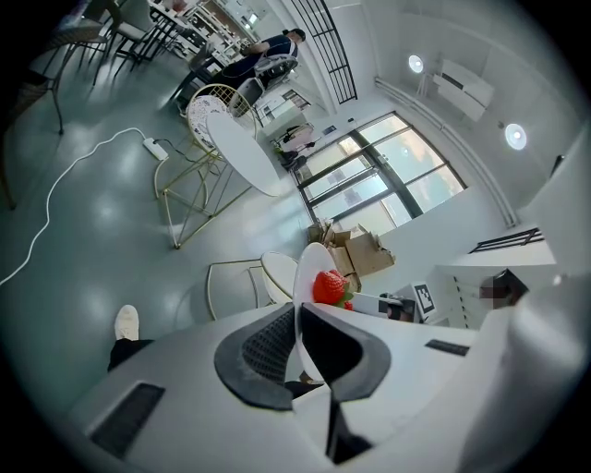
Checking: how far is the strawberry seen at (x=330, y=287) from my camera right now?
A) 38.7 cm B) 24.6 cm C) 9.9 cm D) 15.6 cm

D

Tell me the distance from the viewpoint to the spot at (x=292, y=220).
A) 557.1 cm B) 292.4 cm

B

Looking at this photo, is the spot at (x=249, y=168) farther from the camera than the spot at (x=336, y=234)?
A) Yes B) No

B

How much distance lies between the spot at (x=336, y=234) and the strawberry seen at (x=330, y=287), point to point?
A) 138.6 cm B) 206.7 cm C) 93.0 cm D) 308.2 cm

D

Could you estimate how far the spot at (x=247, y=273) is from the camera?
A) 115.1 cm B) 42.0 cm C) 69.6 cm

A

distance camera the spot at (x=262, y=302)
A) 212.4 cm B) 113.5 cm C) 60.6 cm

B

The spot at (x=247, y=273) to the spot at (x=249, y=168), how far?
A) 192.6 cm B) 411.9 cm C) 42.1 cm D) 90.1 cm

D

Between the spot at (x=344, y=145) and the spot at (x=292, y=220), how far is it?
A) 352.0 cm B) 178.2 cm

A

